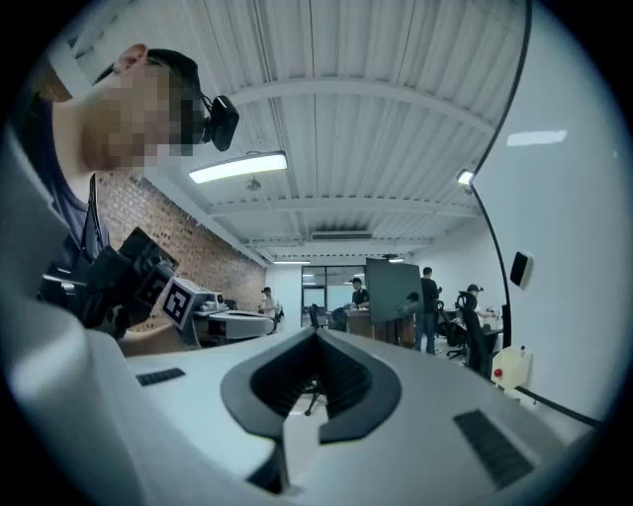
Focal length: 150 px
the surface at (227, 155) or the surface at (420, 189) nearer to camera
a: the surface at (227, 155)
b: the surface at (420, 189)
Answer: a
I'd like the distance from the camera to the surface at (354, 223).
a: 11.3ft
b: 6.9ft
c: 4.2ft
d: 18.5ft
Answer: a
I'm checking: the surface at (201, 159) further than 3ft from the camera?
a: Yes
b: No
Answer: a
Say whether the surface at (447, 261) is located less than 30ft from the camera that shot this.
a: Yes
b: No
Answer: a
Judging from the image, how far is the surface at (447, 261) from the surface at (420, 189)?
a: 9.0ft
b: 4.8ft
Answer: a
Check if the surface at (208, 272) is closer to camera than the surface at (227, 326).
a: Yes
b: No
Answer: b
